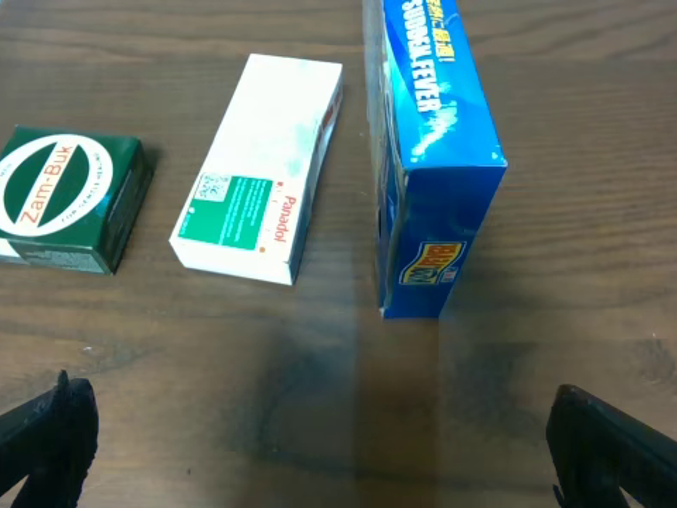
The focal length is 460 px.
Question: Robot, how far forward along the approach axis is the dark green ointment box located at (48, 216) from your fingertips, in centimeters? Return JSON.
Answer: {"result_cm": 10.8}

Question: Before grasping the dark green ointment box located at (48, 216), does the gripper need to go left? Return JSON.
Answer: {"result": true}

